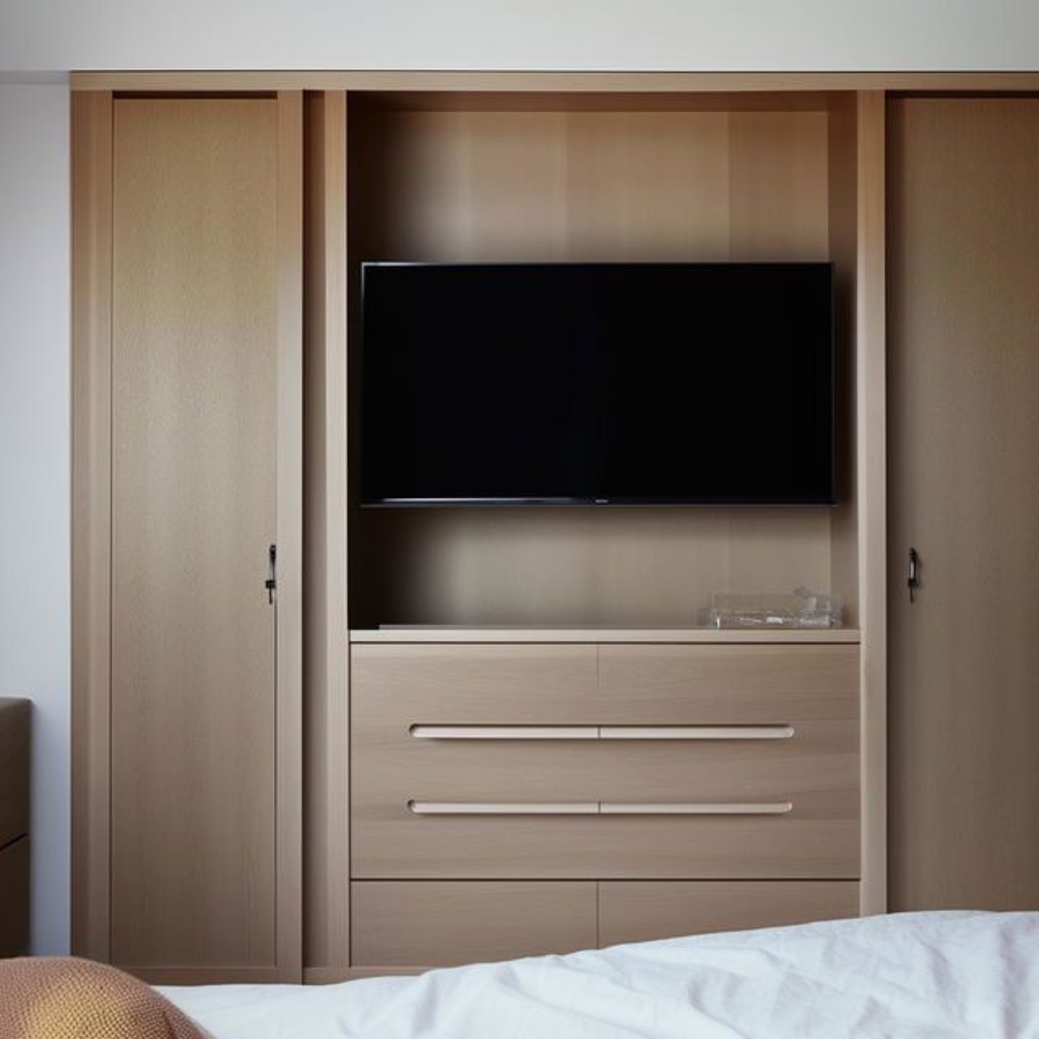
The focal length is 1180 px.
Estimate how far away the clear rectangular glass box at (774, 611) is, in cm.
291.2
